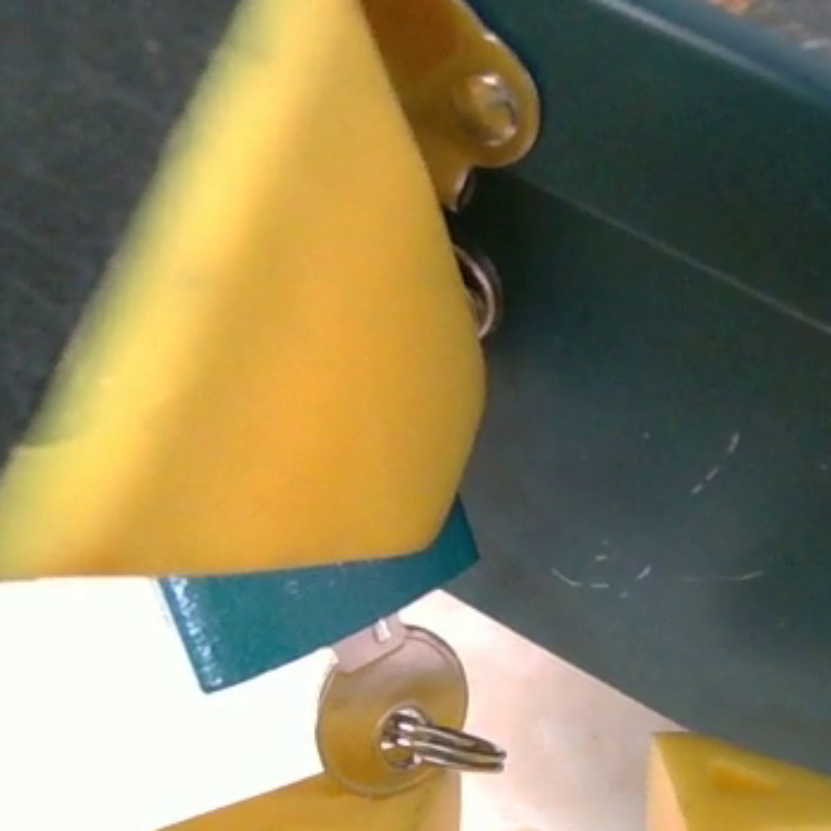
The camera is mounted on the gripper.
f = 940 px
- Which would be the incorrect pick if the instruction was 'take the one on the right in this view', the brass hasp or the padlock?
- the padlock
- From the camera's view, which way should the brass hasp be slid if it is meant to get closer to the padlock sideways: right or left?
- left
